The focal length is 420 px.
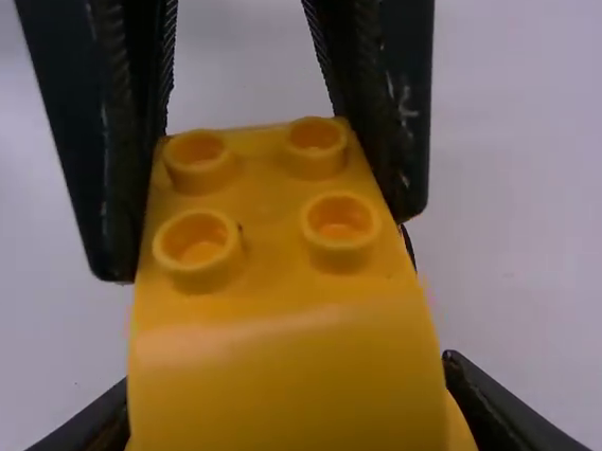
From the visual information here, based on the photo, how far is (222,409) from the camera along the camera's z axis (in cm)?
4.4

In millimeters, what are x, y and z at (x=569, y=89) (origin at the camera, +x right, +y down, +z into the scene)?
(116, -59, 176)

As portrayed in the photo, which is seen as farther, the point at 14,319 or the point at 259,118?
the point at 259,118

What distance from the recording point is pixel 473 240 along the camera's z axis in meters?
0.127

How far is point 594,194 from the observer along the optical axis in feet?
0.448

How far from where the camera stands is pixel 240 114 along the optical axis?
0.180 meters

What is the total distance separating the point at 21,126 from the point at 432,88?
0.598 ft

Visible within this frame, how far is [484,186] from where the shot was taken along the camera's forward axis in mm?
142

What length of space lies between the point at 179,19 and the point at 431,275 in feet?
0.711

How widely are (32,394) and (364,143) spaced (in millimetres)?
103

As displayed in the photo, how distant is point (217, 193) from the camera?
57mm

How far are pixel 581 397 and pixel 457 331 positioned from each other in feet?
0.099

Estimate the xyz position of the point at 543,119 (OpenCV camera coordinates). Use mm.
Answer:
(97, -43, 164)

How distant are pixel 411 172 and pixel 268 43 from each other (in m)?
0.190

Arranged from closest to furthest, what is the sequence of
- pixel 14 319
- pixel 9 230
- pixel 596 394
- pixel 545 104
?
1. pixel 596 394
2. pixel 14 319
3. pixel 9 230
4. pixel 545 104

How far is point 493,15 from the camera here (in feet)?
0.745

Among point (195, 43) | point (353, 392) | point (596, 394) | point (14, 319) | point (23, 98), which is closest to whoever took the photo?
point (353, 392)

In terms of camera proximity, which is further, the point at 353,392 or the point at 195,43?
the point at 195,43

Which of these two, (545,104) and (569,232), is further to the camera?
(545,104)

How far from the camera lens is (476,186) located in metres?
0.142

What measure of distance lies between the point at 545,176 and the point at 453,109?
0.156 feet

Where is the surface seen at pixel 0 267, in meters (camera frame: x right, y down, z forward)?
(-0.095, 0.013, 0.131)

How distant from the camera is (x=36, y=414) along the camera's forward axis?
10.1 centimetres
